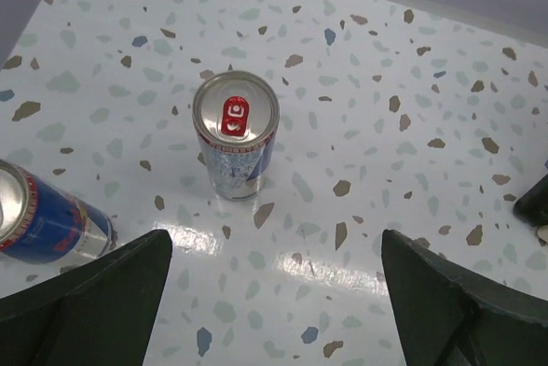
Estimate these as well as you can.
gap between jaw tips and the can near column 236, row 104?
about 0.101m
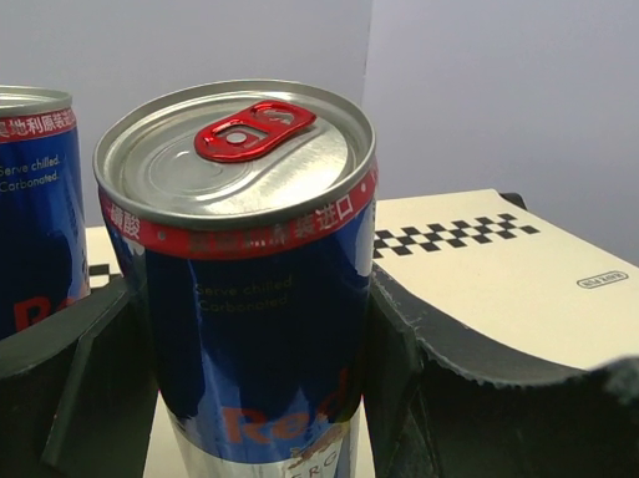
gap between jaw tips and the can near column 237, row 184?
about 0.074m
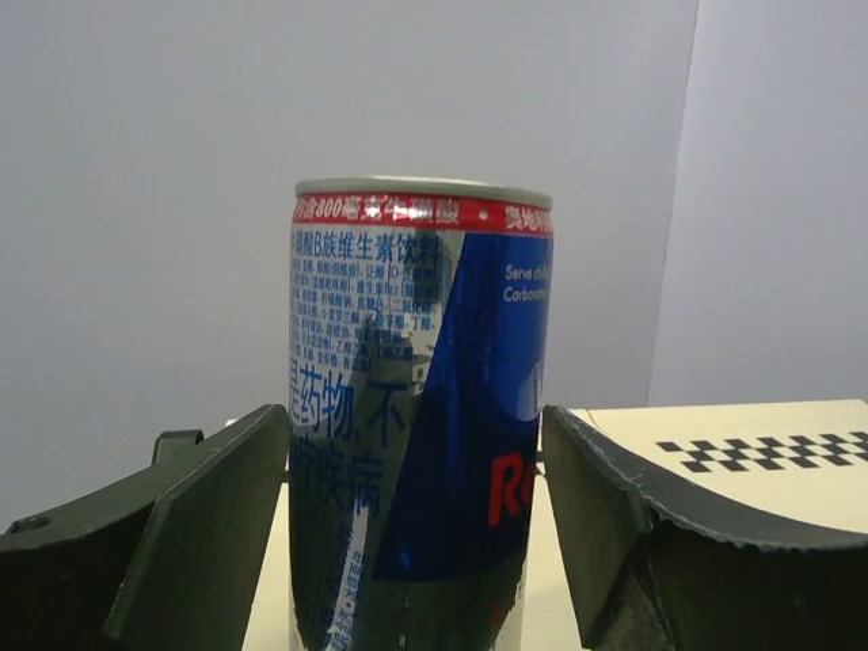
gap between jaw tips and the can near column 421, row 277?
about 0.072m
